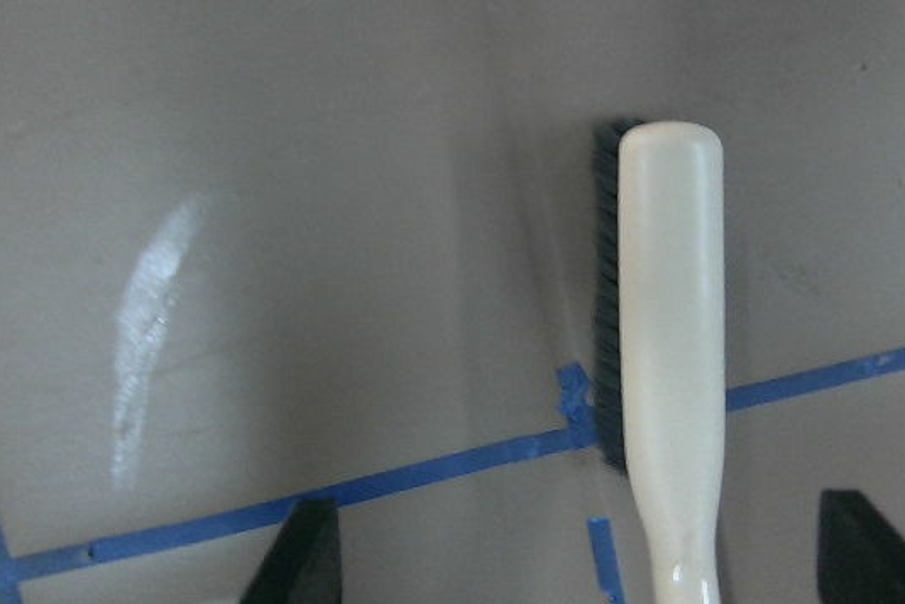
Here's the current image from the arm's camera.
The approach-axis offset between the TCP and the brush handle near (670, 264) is 13 centimetres.
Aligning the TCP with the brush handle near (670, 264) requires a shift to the right.
